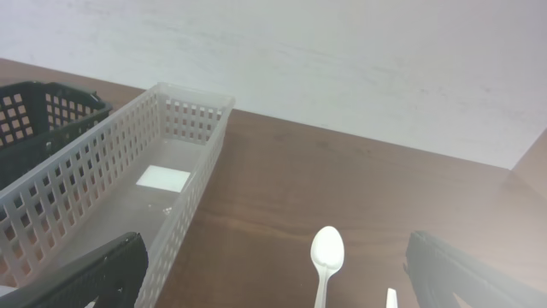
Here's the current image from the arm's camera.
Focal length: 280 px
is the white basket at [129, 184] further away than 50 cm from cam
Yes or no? no
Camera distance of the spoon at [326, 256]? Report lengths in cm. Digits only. 31.0
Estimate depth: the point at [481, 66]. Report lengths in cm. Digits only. 53.6
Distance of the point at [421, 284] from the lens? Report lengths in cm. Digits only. 8.6
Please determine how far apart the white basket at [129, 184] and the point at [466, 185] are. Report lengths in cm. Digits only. 58.8
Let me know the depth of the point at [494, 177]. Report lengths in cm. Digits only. 59.0
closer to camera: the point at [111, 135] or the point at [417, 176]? point at [111, 135]
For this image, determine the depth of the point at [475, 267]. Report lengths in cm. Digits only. 6.7
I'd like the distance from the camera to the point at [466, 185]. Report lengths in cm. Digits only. 53.1
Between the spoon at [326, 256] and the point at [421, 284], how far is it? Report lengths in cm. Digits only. 23.7
